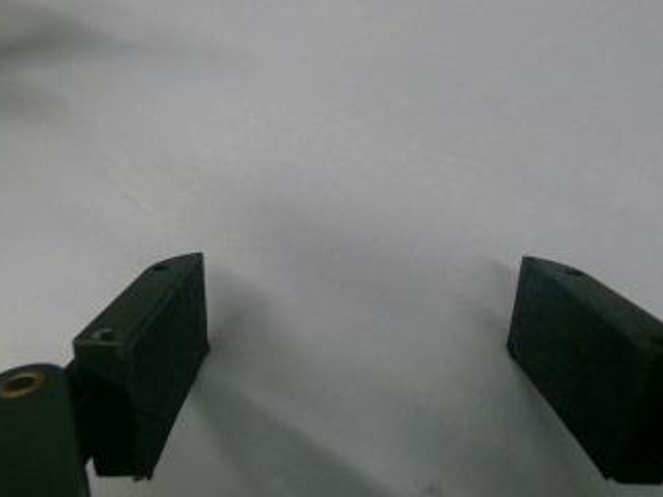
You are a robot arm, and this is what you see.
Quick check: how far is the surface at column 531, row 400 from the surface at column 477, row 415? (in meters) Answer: Approximately 0.012 metres.
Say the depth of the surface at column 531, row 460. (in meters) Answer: Approximately 0.092 metres.
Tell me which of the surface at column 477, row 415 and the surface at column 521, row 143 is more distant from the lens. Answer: The surface at column 521, row 143.
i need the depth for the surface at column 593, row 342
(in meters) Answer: Approximately 0.069 metres.
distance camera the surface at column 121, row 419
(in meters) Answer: Approximately 0.059 metres.
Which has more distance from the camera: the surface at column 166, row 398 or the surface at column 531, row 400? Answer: The surface at column 531, row 400.
